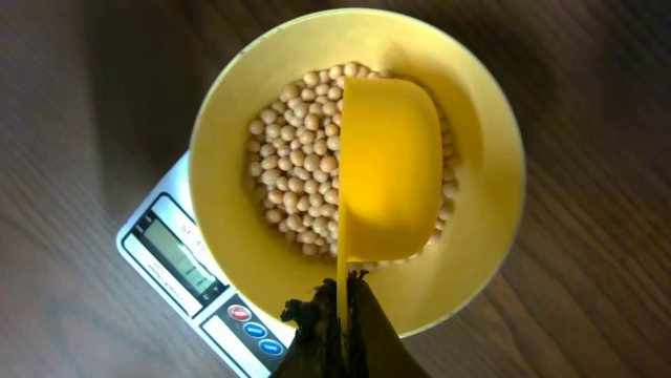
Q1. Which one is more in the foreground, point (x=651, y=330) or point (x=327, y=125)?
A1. point (x=327, y=125)

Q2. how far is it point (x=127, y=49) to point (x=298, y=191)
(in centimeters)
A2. 15.0 centimeters

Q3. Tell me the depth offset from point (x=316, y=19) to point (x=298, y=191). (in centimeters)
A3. 3.8 centimeters

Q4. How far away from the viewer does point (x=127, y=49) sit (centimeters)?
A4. 20.7 centimeters

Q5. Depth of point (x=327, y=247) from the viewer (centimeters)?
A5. 16.3 centimeters

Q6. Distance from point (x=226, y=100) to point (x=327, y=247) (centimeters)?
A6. 8.0 centimeters

